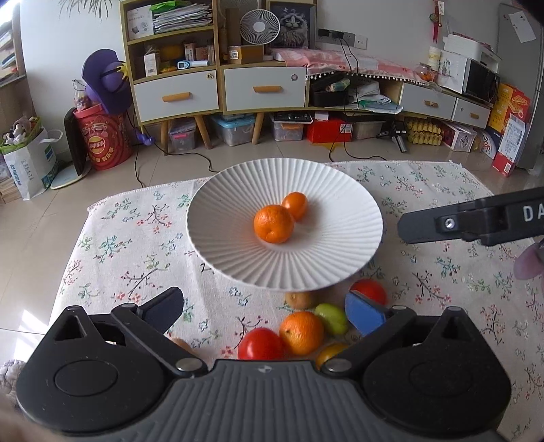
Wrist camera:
Is it false that the red bucket located at (104, 132) is smaller than the large orange mandarin located at (272, 221) in real life?
Yes.
Laying a cloth over one half of the frame, left or right, which half leaves the red bucket located at (104, 132) uncovered?
Right.
Would the red bucket located at (104, 132) have to move rightward in the picture to reach its centre?
Yes.
Claim one says the large orange mandarin located at (272, 221) is the smaller object; claim two says the red bucket located at (104, 132) is the smaller object. Which is wrong, claim one or claim two?
Claim two.
